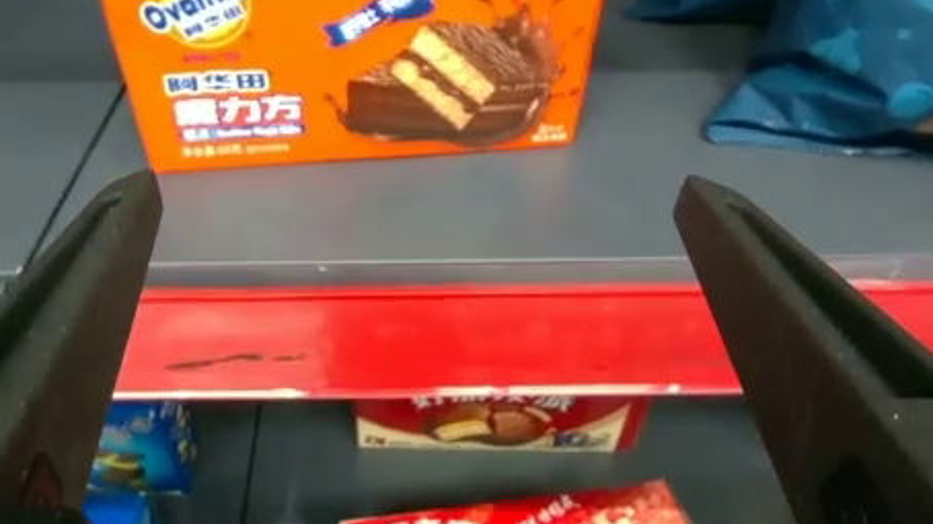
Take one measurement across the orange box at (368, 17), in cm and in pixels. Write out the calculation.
Real size ≈ 19.8 cm
Endpoints: (109, 29), (598, 8)
Size in pixels = √((598 - 109)² + (29 - 8)²) = 489 px
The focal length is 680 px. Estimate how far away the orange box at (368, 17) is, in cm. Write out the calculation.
Distance from the camera = focal length × real size / size in pixels = 680 × 19.8 / 489 = 27.5 cm
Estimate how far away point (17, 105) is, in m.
0.356
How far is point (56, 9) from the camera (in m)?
0.447
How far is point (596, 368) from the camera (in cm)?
26.0
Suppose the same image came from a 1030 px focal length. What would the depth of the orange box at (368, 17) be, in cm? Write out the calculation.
Distance from the camera = focal length × real size / size in pixels = 1030 × 19.8 / 489 = 41.7 cm
